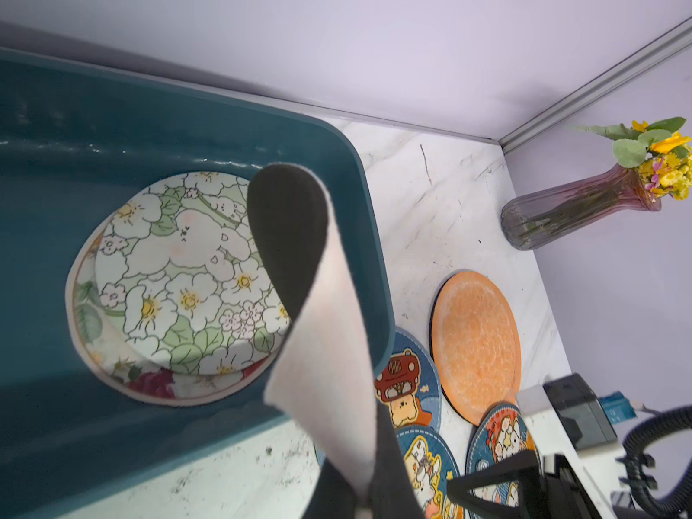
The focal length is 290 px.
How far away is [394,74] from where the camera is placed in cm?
38.7

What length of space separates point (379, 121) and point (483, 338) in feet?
1.190

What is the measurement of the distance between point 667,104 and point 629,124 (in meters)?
0.050

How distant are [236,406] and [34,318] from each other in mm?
149

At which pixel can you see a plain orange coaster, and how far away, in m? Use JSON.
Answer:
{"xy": [475, 341], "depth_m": 0.434}

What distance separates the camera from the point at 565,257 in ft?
1.890

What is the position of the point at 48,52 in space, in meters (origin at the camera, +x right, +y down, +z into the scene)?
(-0.254, -0.167, 0.269)

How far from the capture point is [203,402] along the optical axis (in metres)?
0.244

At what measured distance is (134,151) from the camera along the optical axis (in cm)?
26.7

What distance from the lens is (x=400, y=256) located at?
1.328ft

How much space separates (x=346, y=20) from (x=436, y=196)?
26.6 centimetres

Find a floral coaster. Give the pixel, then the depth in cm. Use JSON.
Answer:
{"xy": [174, 269], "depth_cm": 25.9}

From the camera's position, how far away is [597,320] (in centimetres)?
53.9

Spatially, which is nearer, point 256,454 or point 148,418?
point 148,418

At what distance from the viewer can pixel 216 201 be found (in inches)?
11.45

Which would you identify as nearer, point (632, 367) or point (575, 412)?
point (575, 412)

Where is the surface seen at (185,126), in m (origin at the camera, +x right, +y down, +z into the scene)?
(-0.137, -0.108, 0.262)

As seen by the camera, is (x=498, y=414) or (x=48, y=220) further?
(x=498, y=414)

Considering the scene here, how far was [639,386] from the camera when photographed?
19.43 inches
